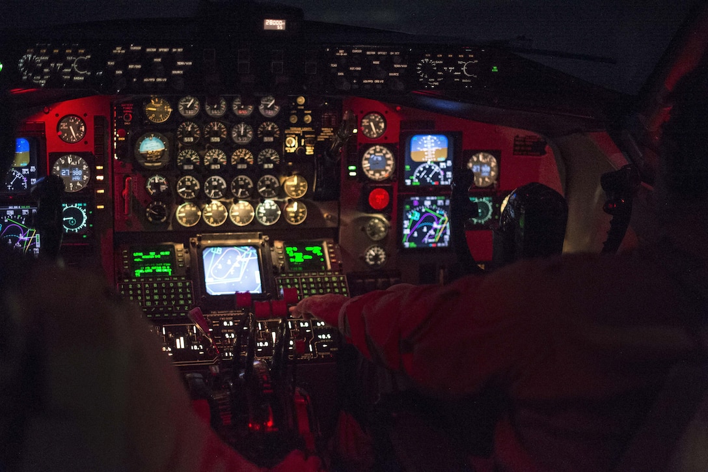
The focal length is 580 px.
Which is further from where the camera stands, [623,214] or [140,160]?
[140,160]

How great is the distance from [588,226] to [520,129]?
726 millimetres

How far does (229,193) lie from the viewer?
10.9 feet

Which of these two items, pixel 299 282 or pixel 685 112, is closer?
pixel 685 112

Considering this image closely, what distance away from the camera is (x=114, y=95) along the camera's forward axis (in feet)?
9.67

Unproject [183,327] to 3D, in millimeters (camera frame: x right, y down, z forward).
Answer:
(-913, 492, 3088)

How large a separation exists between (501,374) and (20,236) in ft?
9.87

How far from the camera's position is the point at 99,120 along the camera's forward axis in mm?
3182

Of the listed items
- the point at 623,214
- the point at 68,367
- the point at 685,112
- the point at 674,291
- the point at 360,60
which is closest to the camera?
the point at 68,367

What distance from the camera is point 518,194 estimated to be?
6.48 ft

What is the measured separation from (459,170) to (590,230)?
126 cm

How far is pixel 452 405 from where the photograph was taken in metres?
2.55

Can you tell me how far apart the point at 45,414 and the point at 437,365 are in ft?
1.97

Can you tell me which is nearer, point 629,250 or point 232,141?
point 629,250

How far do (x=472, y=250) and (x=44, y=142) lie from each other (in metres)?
2.54

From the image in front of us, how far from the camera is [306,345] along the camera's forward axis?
3.13m

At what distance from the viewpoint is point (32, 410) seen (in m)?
0.66

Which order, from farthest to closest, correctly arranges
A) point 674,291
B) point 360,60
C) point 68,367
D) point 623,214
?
point 360,60 > point 623,214 > point 674,291 > point 68,367

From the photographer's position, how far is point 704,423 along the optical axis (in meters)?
1.02

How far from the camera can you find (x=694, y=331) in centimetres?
96

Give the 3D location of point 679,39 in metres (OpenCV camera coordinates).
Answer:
(1.46, -0.88, 2.59)

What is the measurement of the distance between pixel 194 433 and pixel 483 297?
0.50m

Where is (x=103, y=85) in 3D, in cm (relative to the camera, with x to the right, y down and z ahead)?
(-121, -73, 279)
